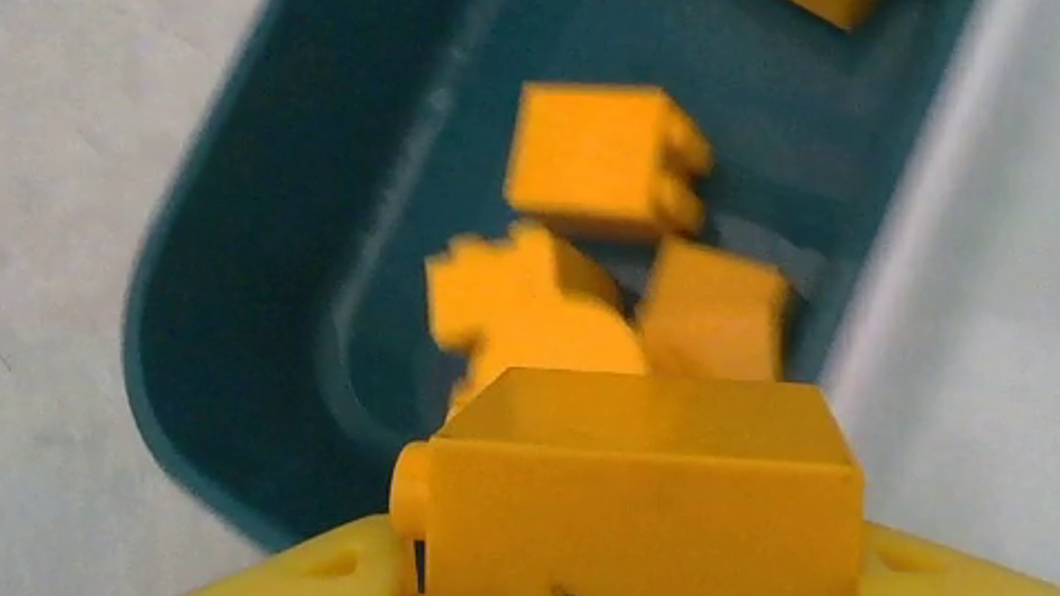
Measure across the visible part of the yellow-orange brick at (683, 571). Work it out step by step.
Real span ≈ 3.4 cm
Edge pixels: (425, 571), (858, 571)
Span in pixels = 858 − 425 = 433 px
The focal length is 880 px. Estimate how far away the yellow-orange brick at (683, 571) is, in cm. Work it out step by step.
Depth = focal length × real span ÷ span in pixels = 880 × 3.4 ÷ 433 = 6.9 cm
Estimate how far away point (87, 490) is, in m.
0.29
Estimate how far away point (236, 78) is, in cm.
22.2
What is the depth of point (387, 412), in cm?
25.2
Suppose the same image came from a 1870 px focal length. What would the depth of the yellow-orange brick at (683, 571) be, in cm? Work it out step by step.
Depth = focal length × real span ÷ span in pixels = 1870 × 3.4 ÷ 433 = 14.7 cm
